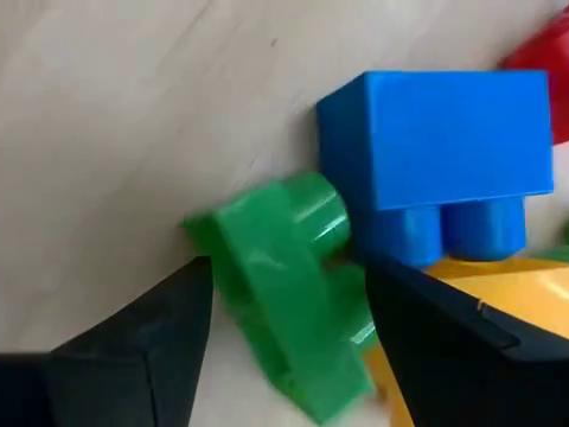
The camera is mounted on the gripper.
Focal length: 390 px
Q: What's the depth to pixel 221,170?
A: 0.123 meters from the camera.
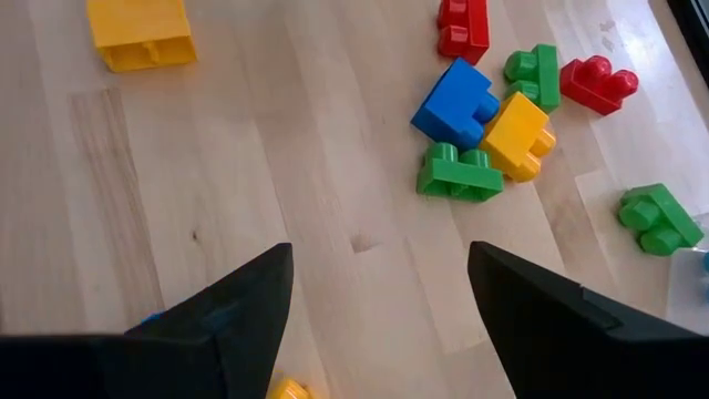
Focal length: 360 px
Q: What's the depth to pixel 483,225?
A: 0.319 meters from the camera.
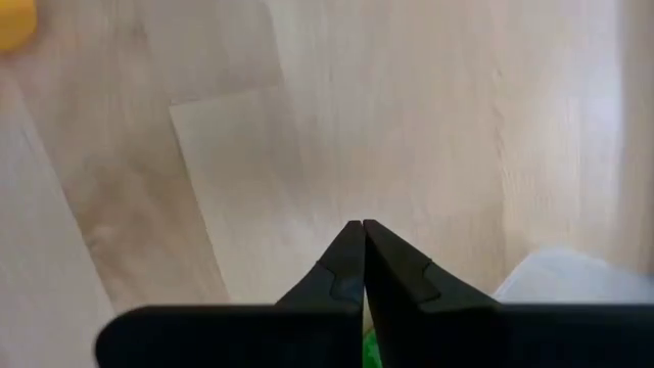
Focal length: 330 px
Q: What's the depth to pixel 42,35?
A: 0.118 meters from the camera.
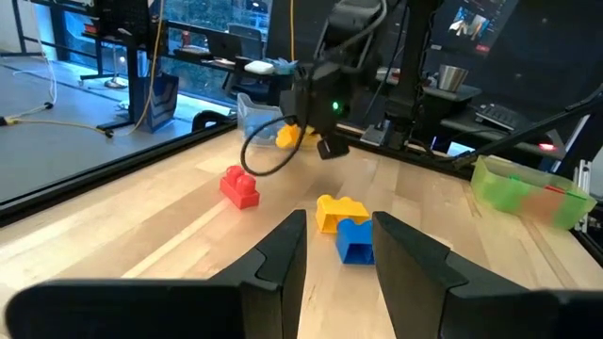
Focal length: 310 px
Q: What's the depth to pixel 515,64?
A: 2.783 meters from the camera.
